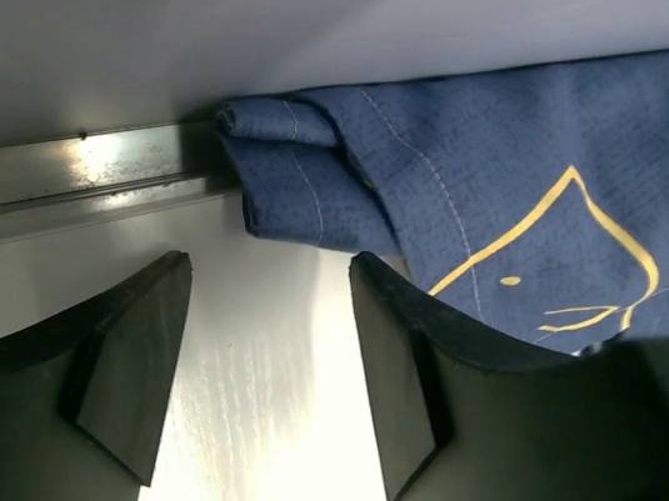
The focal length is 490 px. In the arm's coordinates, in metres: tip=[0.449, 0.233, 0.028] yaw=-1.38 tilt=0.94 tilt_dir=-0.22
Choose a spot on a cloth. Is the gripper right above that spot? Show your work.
Cloth: pixel (480, 201)
Spot straight below the gripper: (252, 257)
Error right in the image ≈ 0.073 m
Error up in the image ≈ 0.018 m
Image right, in the arm's axes = (cos(yaw), sin(yaw)) = (cos(-1.38), sin(-1.38)) = (0.190, -0.982)
Image up, in the arm's axes = (-sin(yaw), cos(yaw)) = (0.982, 0.190)
Move = error right × image right + error up × image up = 0.073 × (0.190, -0.982) + 0.018 × (0.982, 0.190) = (0.032, -0.068) m
Target = tip + move = (0.449, 0.233) + (0.032, -0.068) = (0.481, 0.165) m
Distance to move = √(0.032² + (-0.068)²) = 0.075 m
Lined up (within 0.02 m)? 0.075 ≥ 0.02, so no
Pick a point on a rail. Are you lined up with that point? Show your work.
Rail: pixel (43, 183)
Spot straight below the gripper: (252, 257)
Error right in the image ≈ -0.058 m
Error up in the image ≈ 0.025 m
Image right, in the arm's axes = (cos(yaw), sin(yaw)) = (cos(-1.38), sin(-1.38)) = (0.190, -0.982)
Image up, in the arm's axes = (-sin(yaw), cos(yaw)) = (0.982, 0.190)
Move = error right × image right + error up × image up = -0.058 × (0.190, -0.982) + 0.025 × (0.982, 0.190) = (0.014, 0.062) m
Target = tip + move = (0.449, 0.233) + (0.014, 0.062) = (0.463, 0.295) m
Distance to move = √(0.014² + 0.062²) = 0.064 m
Lined up (within 0.02 m)? 0.064 ≥ 0.02, so no
